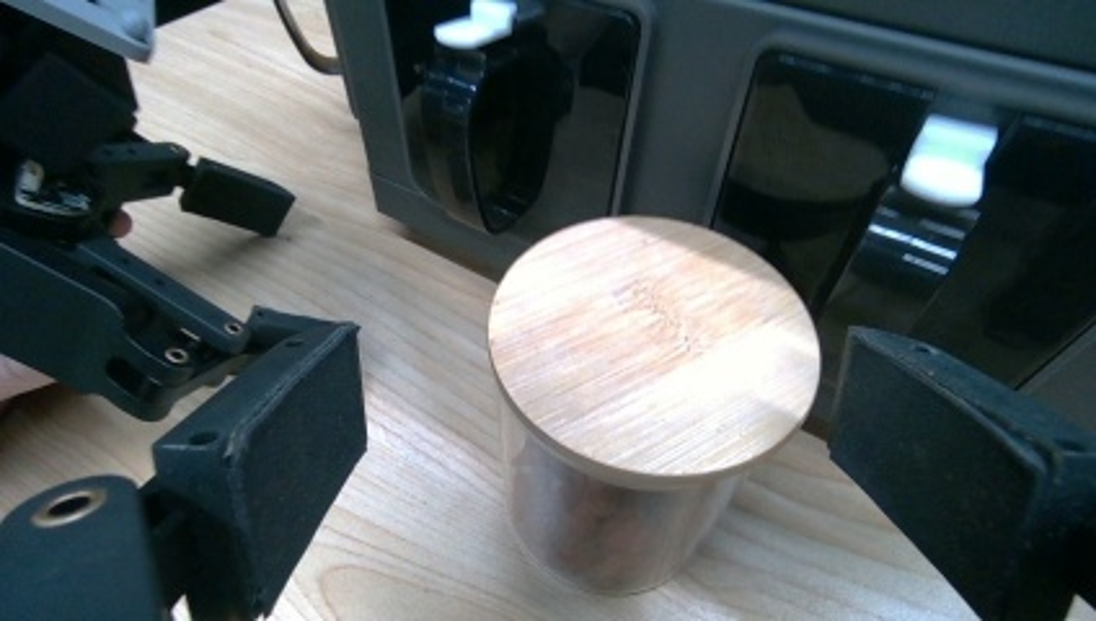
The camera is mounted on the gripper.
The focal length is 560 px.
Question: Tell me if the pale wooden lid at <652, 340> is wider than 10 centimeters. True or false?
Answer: false

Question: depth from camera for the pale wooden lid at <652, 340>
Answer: That's 11.4 centimeters.

